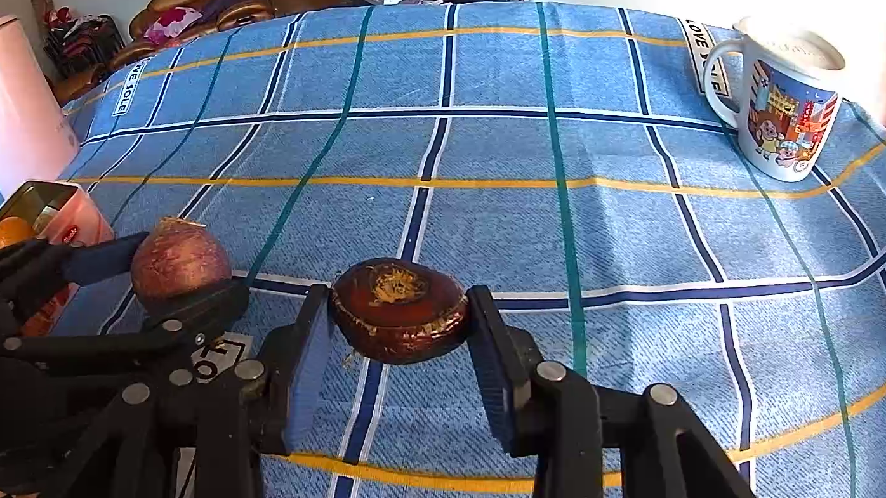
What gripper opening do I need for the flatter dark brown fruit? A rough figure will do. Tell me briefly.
Something like 38 mm.

